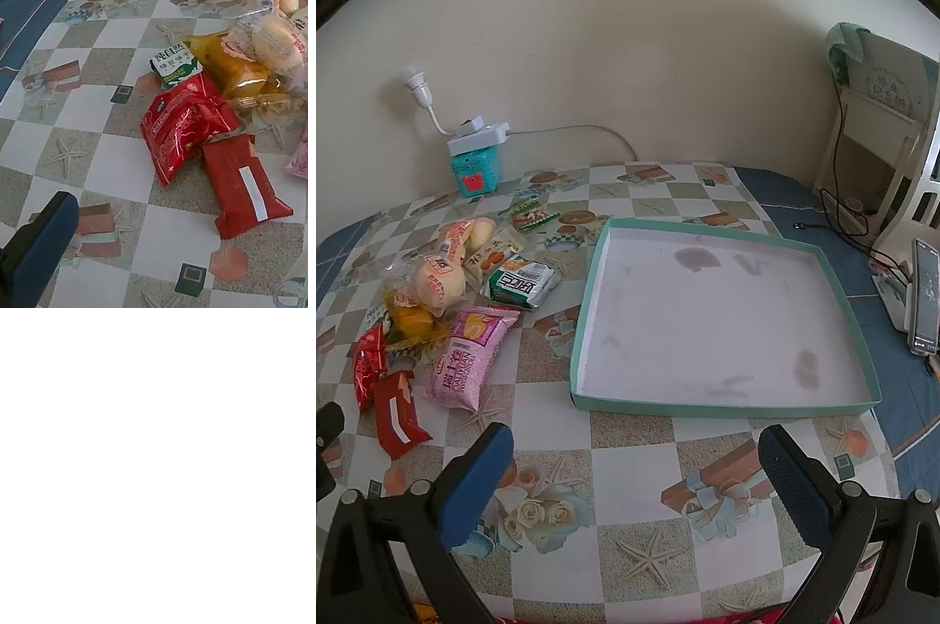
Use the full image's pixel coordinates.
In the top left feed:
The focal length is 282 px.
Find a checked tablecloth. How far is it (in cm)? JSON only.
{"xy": [86, 128], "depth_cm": 28.3}
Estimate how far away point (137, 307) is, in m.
0.180
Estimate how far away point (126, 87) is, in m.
0.308
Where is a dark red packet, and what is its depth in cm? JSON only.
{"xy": [243, 188], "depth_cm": 20.4}
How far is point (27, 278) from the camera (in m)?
0.061
